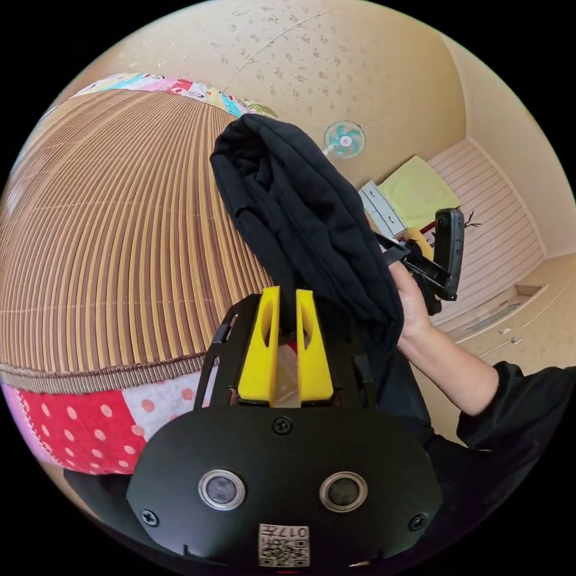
The surface at (422, 213) is at a depth of 1.73m.
Looking through the camera, the surface at (315, 400) is about 0.06m away.
Comparing how far the surface at (313, 417) and the surface at (410, 201) are from the camera, the farther is the surface at (410, 201).
The z-distance from the camera to the surface at (378, 193) is 1.98m.
The estimated depth of the surface at (311, 389) from the camera is 0.06m.
The depth of the surface at (376, 197) is 2.01m.
